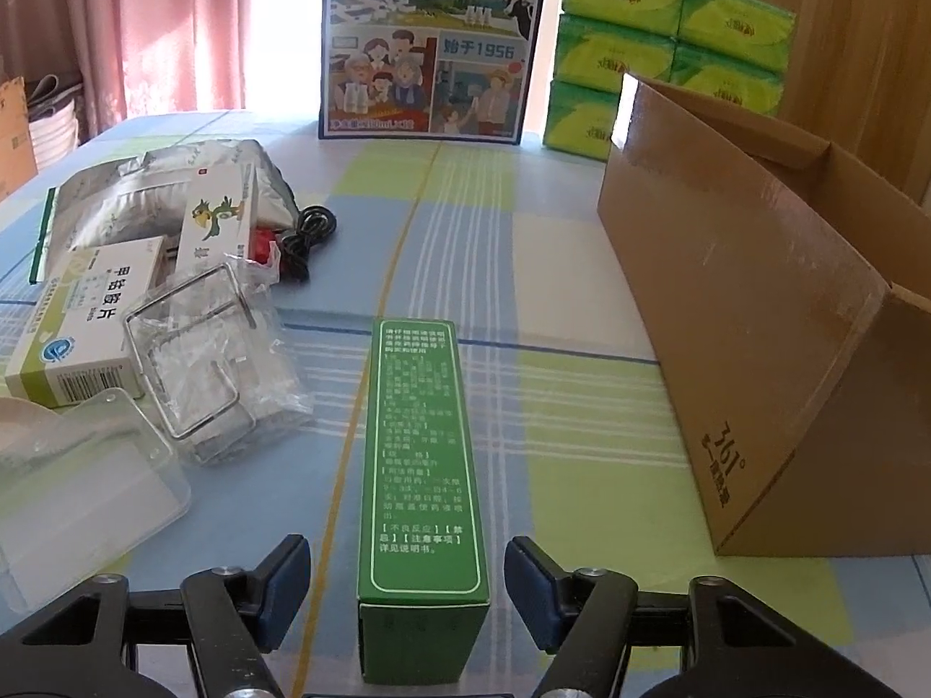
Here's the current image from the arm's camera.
The foil pouch stays put; to reach it, must the long green medicine box at (420, 453) move farther from the camera or closer to it?
(A) closer
(B) farther
Answer: (B)
From what you can see, is the long green medicine box at (420, 453) narrow enough to fit between fingers opened to 5 centimetres?
(A) Yes
(B) No
Answer: (A)
Which horizontal direction in the frame leads the open cardboard box at (770, 352) to the foil pouch?
(A) left
(B) right
Answer: (A)
Taking the foil pouch as the fixed target, in which direction, right or left, must the long green medicine box at (420, 453) travel within the frame?
(A) right
(B) left
Answer: (B)
Given that the milk carton box at (431, 27) won't move, must the foil pouch go left or right to reach it?
(A) left
(B) right
Answer: (B)
On the screen, which way vertically is the foil pouch from the milk carton box at (431, 27)? Up or down?
(A) up
(B) down
Answer: (B)
Compared with the milk carton box at (431, 27), is the open cardboard box at (770, 352) closer to the camera or farther from it?
(A) closer
(B) farther
Answer: (A)
With the long green medicine box at (420, 453) as the fixed target, is the foil pouch moved down or up in the image?
(A) down
(B) up
Answer: (A)
